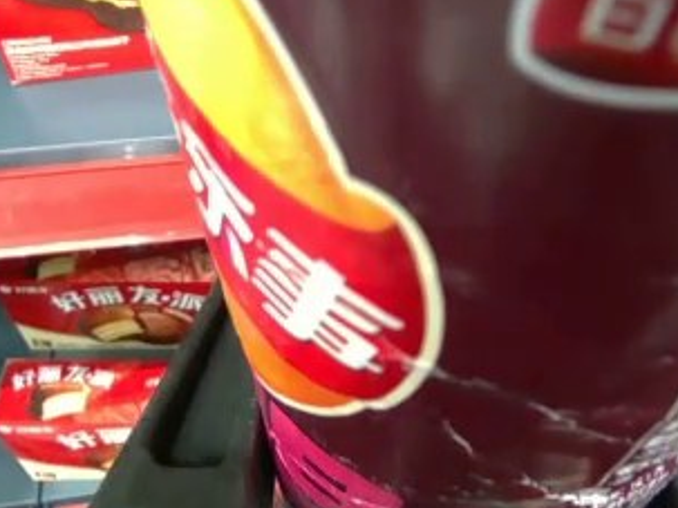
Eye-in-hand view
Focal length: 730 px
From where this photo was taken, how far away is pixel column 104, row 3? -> 34.5 centimetres.
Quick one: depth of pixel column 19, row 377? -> 59.8 centimetres.
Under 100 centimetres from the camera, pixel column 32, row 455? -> Yes.
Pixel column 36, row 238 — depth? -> 35.7 centimetres.
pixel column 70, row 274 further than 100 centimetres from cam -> No.
